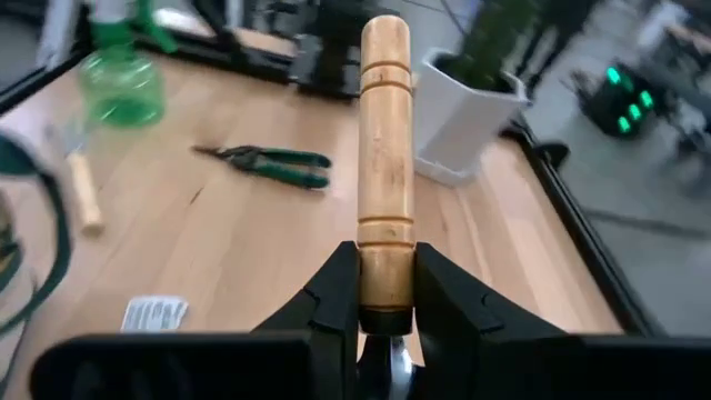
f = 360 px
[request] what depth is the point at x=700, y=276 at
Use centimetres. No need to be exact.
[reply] 195 cm from the camera.
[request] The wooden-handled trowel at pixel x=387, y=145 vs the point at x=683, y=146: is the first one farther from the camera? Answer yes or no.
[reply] no
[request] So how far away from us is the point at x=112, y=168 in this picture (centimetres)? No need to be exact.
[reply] Maybe 38 cm.
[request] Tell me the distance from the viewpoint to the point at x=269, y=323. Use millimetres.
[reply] The depth is 62 mm.
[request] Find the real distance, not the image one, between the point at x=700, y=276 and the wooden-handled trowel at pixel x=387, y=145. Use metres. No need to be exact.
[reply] Around 2.67 m, point to point.
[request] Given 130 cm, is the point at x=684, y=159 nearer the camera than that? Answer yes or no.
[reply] no
